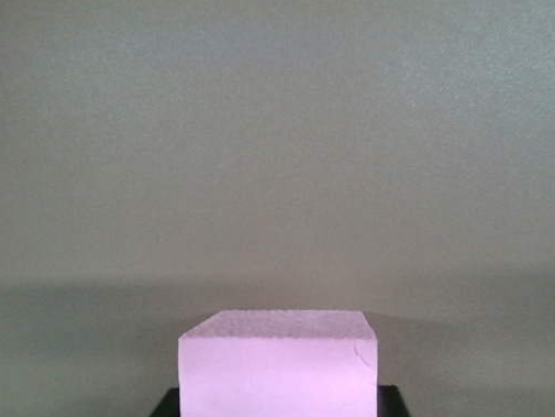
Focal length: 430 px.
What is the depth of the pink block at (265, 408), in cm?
12.7
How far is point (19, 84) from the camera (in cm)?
16.9
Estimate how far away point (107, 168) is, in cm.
17.0
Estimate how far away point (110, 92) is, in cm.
16.6
